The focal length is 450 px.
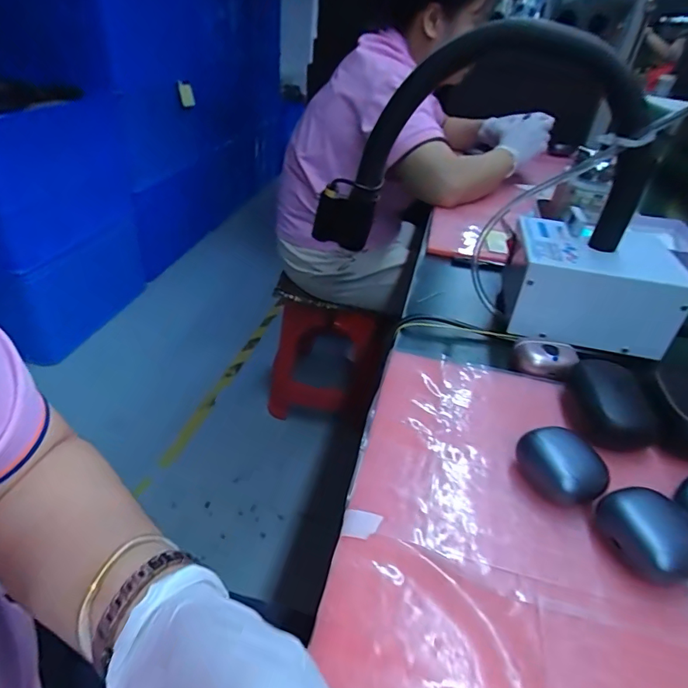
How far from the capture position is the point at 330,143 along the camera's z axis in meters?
0.887

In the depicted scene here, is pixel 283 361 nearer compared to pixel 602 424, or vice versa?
pixel 602 424

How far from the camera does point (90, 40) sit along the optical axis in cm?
147.9

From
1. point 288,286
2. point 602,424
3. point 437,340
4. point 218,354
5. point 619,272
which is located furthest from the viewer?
point 218,354

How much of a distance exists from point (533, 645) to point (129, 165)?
193.7 centimetres

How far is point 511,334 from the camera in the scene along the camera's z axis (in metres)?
0.473

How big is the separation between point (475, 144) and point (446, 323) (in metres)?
0.753

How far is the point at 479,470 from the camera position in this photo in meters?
0.330

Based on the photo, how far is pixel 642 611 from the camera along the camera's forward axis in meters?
0.255

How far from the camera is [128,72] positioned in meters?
1.602

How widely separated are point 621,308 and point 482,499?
0.817ft

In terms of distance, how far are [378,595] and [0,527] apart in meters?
0.215

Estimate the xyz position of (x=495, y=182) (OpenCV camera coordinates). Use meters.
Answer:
(0.264, -0.282, 0.793)

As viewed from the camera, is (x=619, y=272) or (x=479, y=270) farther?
(x=479, y=270)

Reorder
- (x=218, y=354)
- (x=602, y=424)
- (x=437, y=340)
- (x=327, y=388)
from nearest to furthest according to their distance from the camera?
(x=602, y=424) < (x=437, y=340) < (x=327, y=388) < (x=218, y=354)

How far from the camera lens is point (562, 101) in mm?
817

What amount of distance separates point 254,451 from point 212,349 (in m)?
0.512

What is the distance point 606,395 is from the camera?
35.9 centimetres

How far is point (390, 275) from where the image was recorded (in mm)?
1024

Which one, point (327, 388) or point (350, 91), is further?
point (327, 388)

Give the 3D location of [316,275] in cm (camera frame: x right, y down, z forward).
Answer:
(-6.4, -15.6, 104.2)

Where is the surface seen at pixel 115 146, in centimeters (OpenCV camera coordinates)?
(-84.6, -73.1, 168.6)

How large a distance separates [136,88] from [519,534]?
191.0 centimetres
